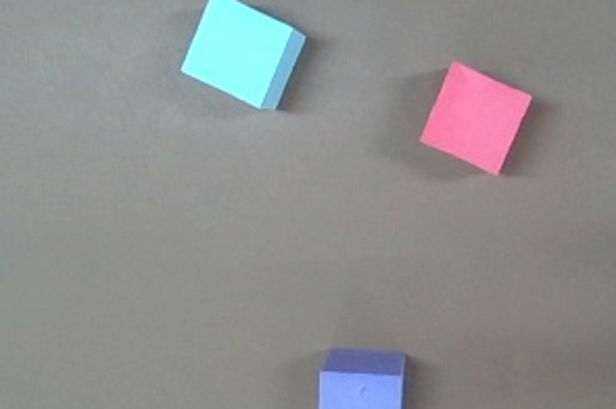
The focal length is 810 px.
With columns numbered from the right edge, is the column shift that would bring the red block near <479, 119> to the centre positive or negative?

positive

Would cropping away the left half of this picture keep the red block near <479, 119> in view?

yes

